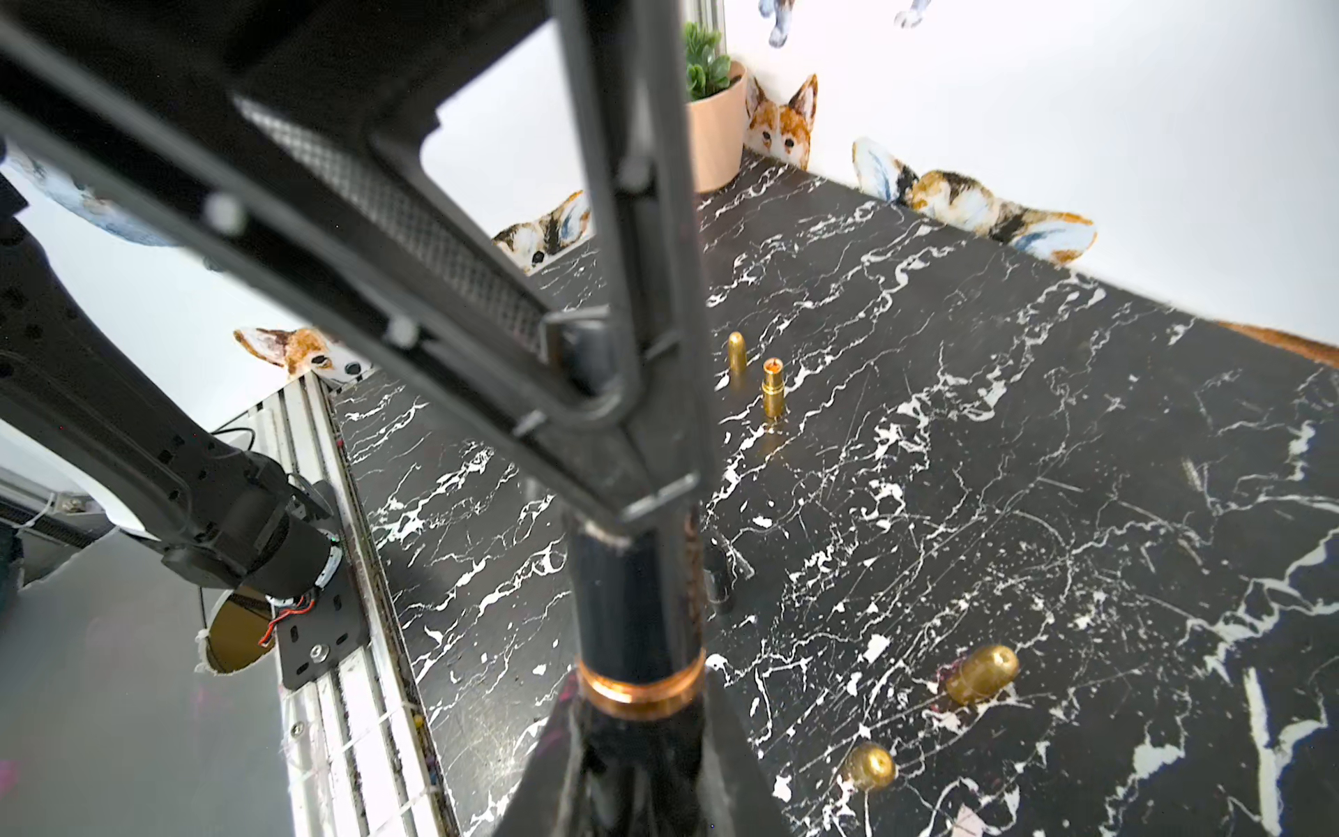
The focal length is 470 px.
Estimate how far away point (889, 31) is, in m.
0.512
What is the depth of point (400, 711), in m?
0.363
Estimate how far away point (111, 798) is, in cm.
36.9
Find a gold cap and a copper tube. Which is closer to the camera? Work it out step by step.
Gold cap: pixel (987, 669), depth ≈ 24.7 cm
Copper tube: pixel (774, 385), depth ≈ 41.4 cm
Compare the depths: 24.7 < 41.4
Answer: gold cap
